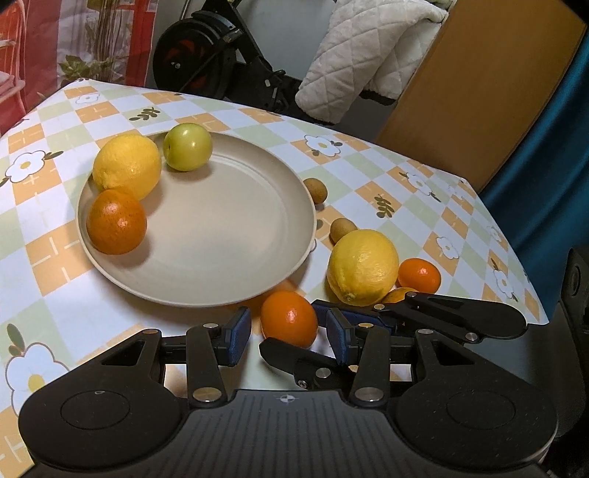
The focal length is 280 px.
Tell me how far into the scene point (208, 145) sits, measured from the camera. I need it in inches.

9.1 inches from the camera.

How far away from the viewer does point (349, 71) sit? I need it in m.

Somewhere near 0.624 meters.

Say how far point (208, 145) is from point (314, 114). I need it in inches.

I get 24.2 inches.

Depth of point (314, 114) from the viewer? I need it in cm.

It's about 74.2 centimeters away.

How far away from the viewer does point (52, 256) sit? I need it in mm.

Roughly 151 millimeters from the viewpoint.

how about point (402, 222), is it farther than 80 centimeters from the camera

No.

